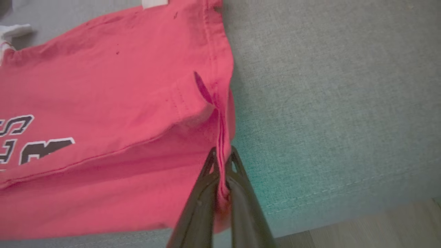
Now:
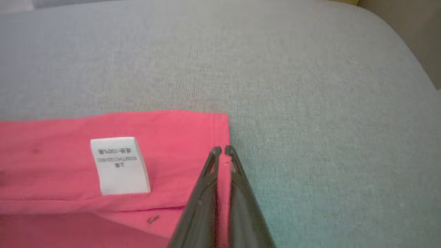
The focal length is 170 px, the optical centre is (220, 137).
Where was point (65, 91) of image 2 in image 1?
[52, 36]
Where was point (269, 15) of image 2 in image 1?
out of view
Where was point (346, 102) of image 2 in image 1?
out of view
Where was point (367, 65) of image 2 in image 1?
out of view
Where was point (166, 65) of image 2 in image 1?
out of view
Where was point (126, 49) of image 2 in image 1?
out of view
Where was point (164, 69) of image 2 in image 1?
out of view
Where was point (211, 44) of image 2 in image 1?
out of view
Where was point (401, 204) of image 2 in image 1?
[393, 7]
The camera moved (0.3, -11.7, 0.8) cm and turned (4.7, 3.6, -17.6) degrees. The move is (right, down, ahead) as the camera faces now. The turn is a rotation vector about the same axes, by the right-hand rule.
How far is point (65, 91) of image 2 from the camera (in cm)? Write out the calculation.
Same point in image 1: (52, 36)
Lens distortion: too large to triangulate
Depth by eye ≈ 19.2 cm
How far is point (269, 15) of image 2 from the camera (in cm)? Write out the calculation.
Same point in image 1: out of view, so can't triangulate
Depth by eye ≈ 26.4 cm
